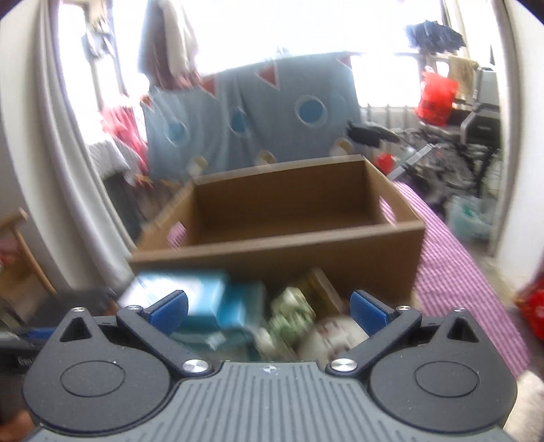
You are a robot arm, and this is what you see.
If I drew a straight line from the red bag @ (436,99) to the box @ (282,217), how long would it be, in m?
About 1.201m.

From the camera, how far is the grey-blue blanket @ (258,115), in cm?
About 167.6cm.

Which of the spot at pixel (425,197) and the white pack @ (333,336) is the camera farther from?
The spot at pixel (425,197).

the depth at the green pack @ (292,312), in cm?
About 20.4cm.

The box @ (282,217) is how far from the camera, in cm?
About 53.9cm.

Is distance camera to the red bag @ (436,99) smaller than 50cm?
No.

